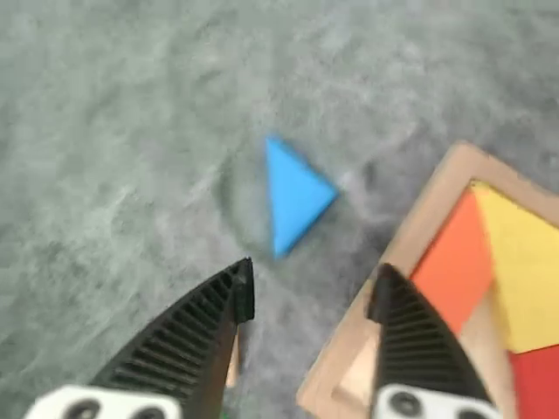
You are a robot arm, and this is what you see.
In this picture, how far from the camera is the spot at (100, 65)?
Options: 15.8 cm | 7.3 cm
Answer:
15.8 cm
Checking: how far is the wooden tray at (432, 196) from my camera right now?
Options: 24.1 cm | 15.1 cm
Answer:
15.1 cm
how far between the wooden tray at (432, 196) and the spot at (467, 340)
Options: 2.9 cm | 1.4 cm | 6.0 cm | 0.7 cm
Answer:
6.0 cm
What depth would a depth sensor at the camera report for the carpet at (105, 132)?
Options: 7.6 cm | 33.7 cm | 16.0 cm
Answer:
16.0 cm
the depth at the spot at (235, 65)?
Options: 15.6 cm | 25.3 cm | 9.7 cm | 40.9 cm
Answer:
15.6 cm
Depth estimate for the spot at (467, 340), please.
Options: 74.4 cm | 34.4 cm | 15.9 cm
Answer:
15.9 cm
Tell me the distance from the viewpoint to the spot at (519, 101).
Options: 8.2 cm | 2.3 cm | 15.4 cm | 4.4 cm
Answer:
15.4 cm
